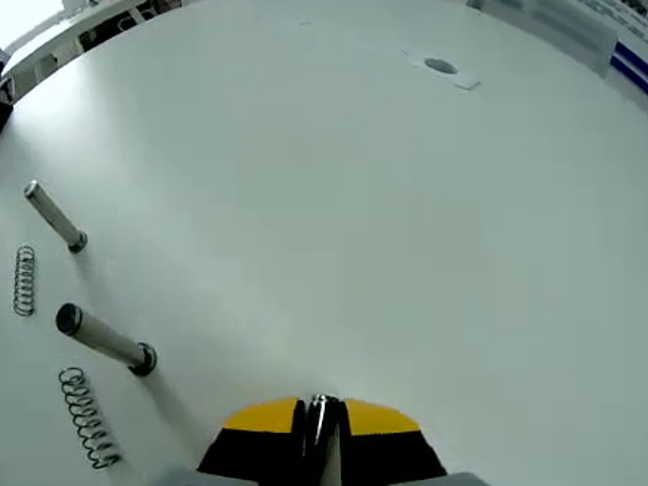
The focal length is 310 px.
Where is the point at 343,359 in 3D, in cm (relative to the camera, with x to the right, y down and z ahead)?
(0.8, 5.1, 13.0)

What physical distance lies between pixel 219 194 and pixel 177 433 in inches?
5.37

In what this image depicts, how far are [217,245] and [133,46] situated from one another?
50.2 centimetres

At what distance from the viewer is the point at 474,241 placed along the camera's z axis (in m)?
0.17

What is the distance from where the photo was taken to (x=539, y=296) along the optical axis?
5.76 inches

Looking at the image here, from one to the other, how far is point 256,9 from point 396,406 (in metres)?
0.62

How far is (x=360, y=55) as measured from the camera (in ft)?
1.00

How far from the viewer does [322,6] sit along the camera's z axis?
0.45 m

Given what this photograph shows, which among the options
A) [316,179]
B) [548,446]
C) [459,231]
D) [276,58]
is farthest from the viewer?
[276,58]

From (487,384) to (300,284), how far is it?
0.10 metres

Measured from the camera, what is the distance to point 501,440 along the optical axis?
105 millimetres

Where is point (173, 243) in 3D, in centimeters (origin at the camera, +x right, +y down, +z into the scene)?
(-8.6, -0.1, 16.4)

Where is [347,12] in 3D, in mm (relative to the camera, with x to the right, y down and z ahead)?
(40, -394, 426)

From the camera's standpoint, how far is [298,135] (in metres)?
0.22

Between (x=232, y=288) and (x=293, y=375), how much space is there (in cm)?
5.2

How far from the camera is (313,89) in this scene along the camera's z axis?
0.26 meters

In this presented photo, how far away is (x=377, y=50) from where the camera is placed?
316 millimetres

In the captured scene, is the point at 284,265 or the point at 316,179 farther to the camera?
the point at 316,179

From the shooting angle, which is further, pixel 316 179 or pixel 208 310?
pixel 316 179

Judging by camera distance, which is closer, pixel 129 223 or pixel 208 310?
pixel 208 310

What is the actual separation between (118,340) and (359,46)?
1.237ft

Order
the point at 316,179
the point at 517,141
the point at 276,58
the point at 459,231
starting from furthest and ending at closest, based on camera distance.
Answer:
the point at 276,58
the point at 517,141
the point at 316,179
the point at 459,231

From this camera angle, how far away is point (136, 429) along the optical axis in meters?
0.11
